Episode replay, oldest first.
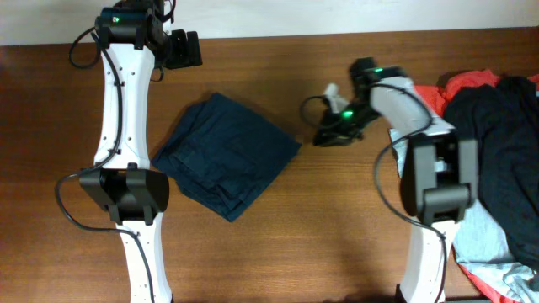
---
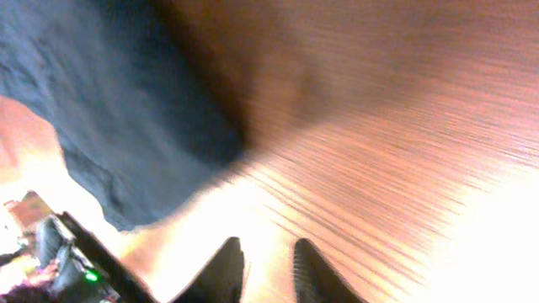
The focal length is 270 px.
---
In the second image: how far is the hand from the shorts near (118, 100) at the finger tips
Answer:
11.7 centimetres.
